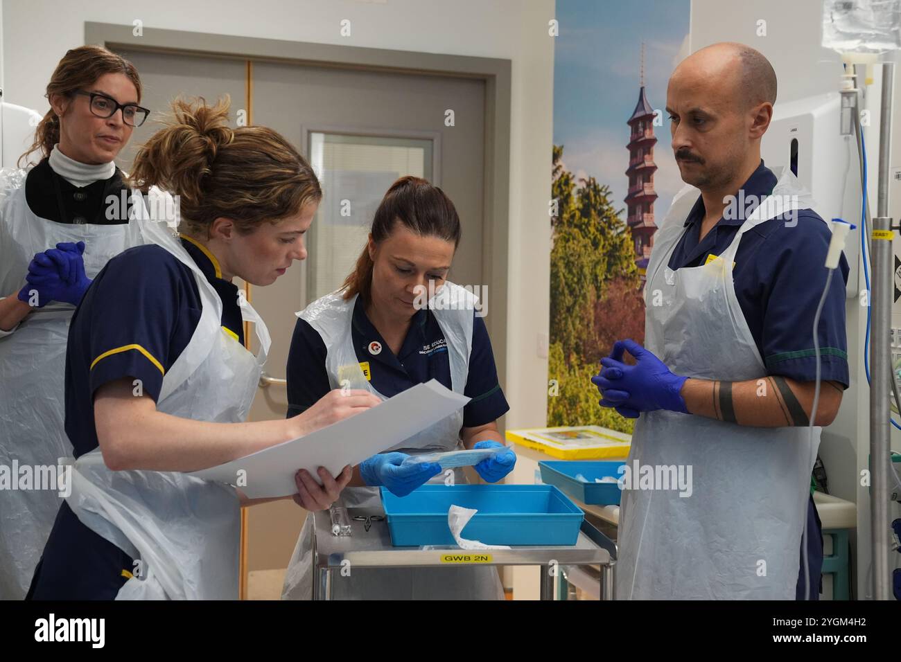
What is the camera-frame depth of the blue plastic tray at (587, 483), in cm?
198.2
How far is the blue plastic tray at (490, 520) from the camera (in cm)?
140.5
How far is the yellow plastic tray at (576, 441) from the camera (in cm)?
242.0
